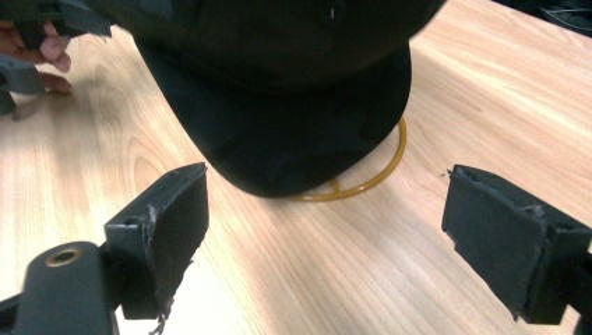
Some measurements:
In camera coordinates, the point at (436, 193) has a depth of 8.8 in.
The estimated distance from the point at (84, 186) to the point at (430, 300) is 10.7 in.
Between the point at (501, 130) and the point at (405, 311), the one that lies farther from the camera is the point at (501, 130).
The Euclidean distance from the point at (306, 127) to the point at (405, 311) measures 4.9 in.
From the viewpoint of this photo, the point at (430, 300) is 7.0 in away.
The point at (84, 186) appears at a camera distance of 9.8 in.
